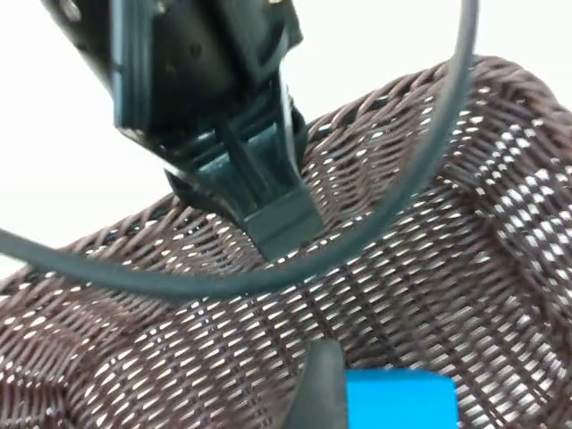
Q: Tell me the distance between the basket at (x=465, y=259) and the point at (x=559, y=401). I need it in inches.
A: 3.9
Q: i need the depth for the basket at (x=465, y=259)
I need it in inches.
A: 14.1
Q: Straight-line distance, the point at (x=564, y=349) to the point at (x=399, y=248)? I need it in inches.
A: 4.5
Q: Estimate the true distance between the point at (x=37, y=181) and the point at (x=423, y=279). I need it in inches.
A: 12.4
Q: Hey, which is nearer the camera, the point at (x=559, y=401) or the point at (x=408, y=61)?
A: point at (x=559, y=401)
